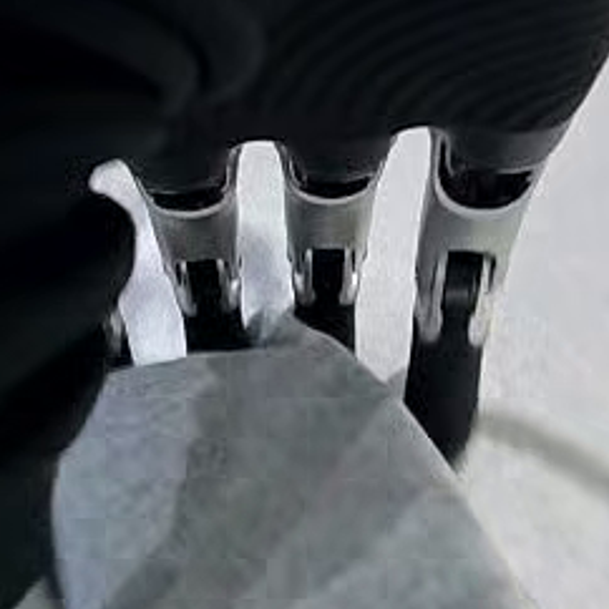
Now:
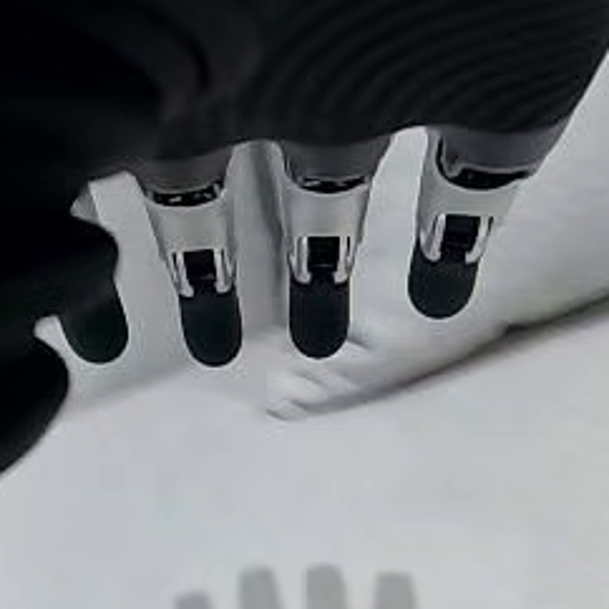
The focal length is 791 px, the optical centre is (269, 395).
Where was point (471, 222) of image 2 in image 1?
on the gripper
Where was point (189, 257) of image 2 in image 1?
on the gripper
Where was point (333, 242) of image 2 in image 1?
on the gripper
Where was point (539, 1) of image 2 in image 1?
on the gripper
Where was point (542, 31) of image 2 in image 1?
on the gripper
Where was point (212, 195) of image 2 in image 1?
on the gripper
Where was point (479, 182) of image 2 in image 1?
on the gripper
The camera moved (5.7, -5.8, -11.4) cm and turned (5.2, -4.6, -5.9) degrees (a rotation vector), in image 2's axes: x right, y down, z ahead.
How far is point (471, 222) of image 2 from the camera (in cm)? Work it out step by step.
Same point in image 1: it moves with the camera, so can't triangulate
Depth: about 15.0 cm
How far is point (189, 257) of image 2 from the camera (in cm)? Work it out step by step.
Same point in image 1: it moves with the camera, so can't triangulate
Depth: about 16.2 cm
